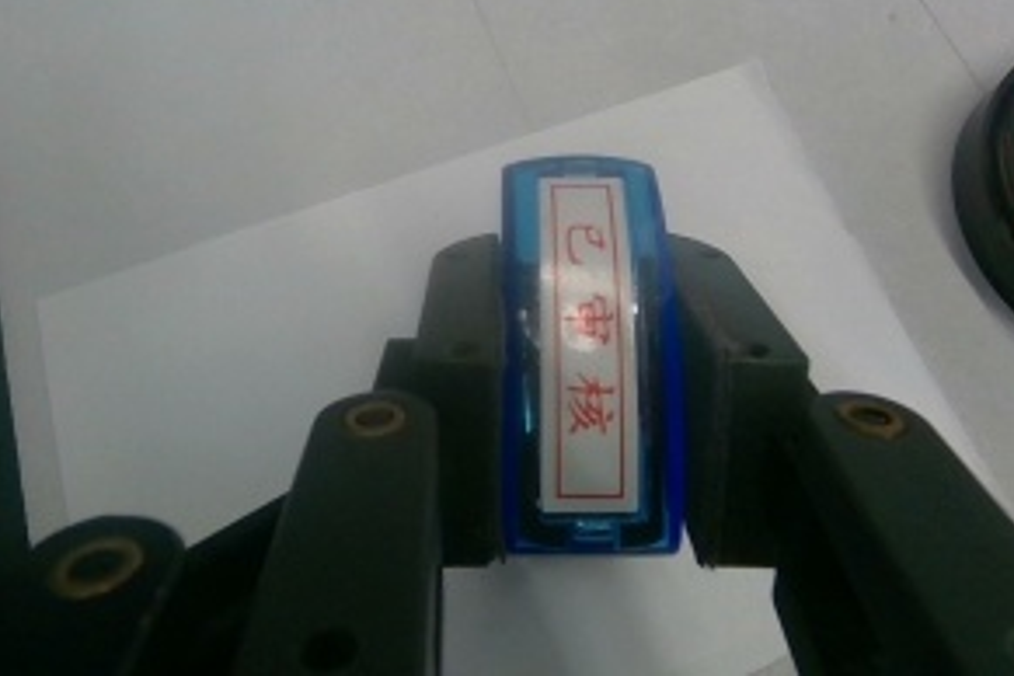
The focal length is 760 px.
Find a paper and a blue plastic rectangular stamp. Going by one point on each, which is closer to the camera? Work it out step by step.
Paper: at (217, 339), depth ≈ 14.0 cm
Blue plastic rectangular stamp: at (594, 388), depth ≈ 8.2 cm
Depths: 8.2 < 14.0
Closer: blue plastic rectangular stamp
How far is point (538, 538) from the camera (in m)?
0.082
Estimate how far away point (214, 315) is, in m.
0.142
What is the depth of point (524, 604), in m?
0.124
